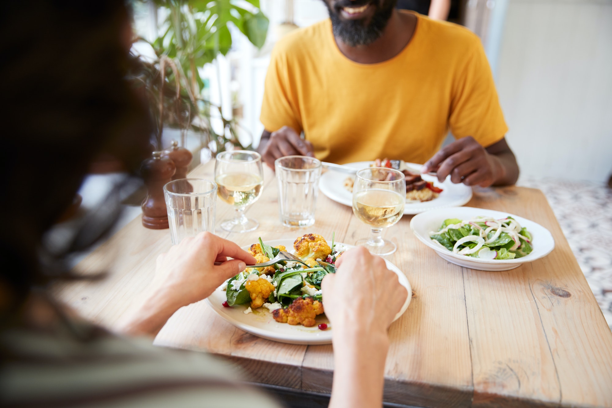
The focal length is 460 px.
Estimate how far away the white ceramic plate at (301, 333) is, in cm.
77.1
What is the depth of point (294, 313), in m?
0.776
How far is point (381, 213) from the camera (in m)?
1.063
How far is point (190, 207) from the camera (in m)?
1.070
